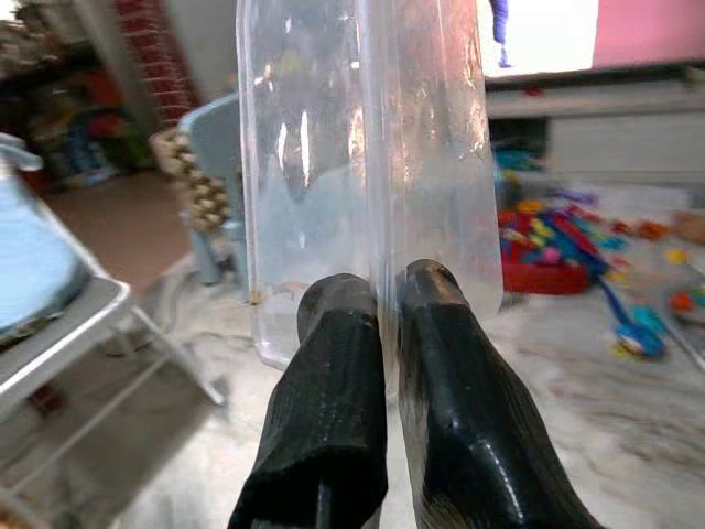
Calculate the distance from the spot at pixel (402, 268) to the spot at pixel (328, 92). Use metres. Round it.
0.06 metres.
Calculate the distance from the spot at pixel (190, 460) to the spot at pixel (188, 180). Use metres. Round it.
0.70 metres.
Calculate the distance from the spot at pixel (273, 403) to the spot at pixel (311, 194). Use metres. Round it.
0.08 metres.
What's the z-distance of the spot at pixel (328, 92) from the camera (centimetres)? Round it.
13 centimetres.
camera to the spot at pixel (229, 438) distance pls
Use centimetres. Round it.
103 centimetres.
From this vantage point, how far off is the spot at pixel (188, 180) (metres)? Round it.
1.22 metres.
